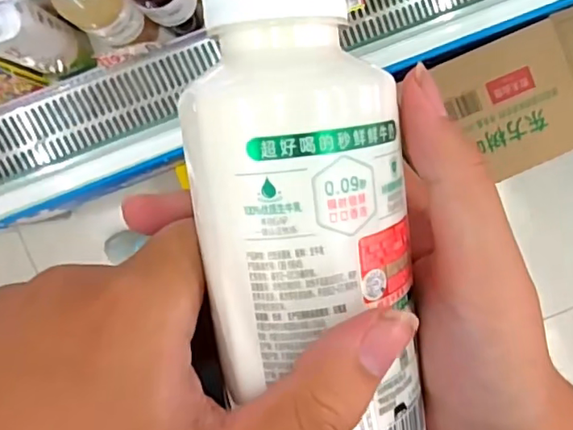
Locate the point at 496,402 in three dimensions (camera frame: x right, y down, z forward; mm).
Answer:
(63, 55, 157)

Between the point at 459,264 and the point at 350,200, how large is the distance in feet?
0.120

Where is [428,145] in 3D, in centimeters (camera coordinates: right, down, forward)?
(4.2, -2.0, 15.7)

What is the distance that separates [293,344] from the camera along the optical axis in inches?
6.03

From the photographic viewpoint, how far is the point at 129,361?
0.152 meters

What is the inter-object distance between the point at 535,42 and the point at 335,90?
0.912m

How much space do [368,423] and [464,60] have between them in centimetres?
90.3

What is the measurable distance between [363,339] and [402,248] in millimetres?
33

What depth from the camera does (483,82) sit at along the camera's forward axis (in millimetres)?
934

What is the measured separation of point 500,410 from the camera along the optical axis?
158 millimetres

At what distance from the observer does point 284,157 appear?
0.142 m

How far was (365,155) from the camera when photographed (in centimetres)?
14.6

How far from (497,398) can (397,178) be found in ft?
0.231

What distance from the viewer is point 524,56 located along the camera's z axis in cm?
92.1

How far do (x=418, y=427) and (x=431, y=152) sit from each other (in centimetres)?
8.7

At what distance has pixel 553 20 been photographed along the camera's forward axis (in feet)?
3.000

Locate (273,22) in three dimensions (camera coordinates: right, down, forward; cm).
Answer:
(-0.2, -5.3, 15.8)

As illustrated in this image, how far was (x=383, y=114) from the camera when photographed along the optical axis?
0.160 meters
